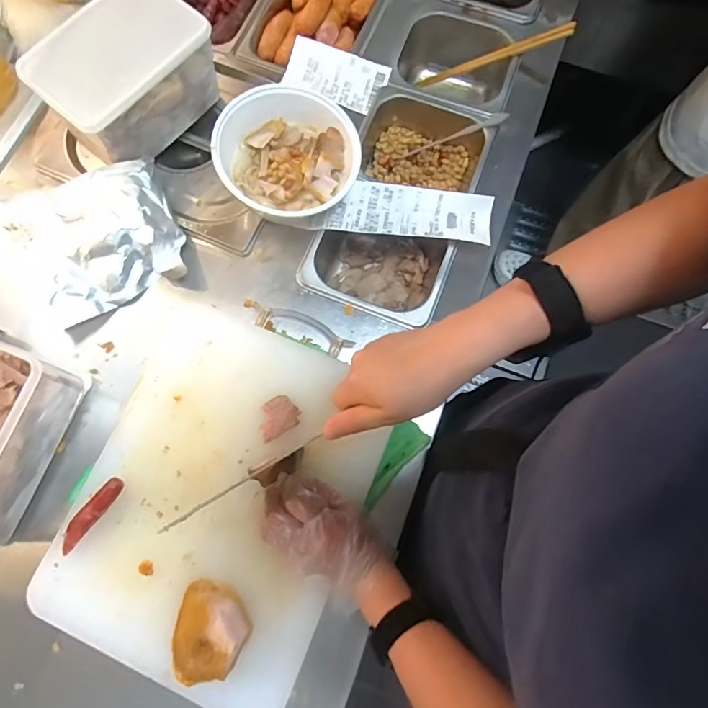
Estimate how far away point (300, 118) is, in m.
0.517
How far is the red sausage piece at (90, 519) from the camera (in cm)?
47.3
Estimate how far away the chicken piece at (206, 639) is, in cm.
44.0
